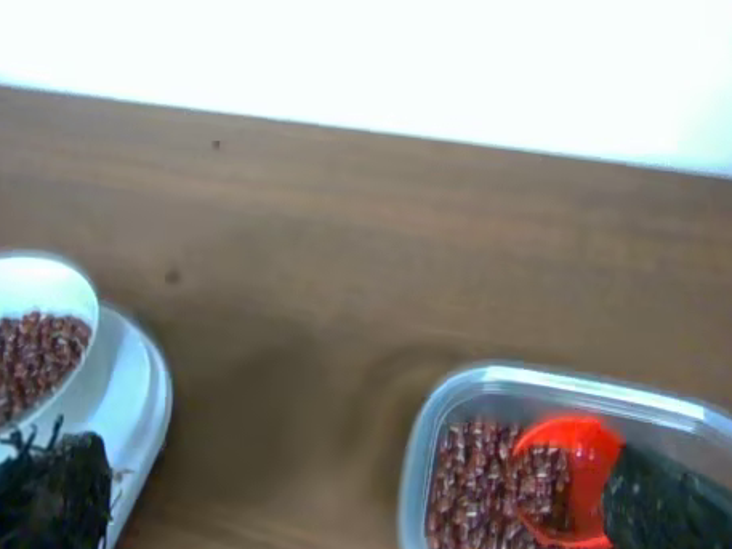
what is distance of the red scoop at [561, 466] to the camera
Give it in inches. The camera is 9.7 inches from the red scoop at [561, 466].
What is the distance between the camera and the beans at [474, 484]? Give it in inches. I'd say 9.2 inches.
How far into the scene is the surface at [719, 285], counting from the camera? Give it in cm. Roughly 37.9 centimeters.
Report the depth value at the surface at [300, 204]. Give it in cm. 44.1 centimeters from the camera.
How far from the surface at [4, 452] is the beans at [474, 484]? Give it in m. I get 0.210 meters.
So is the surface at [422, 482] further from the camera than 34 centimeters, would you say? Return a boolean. false
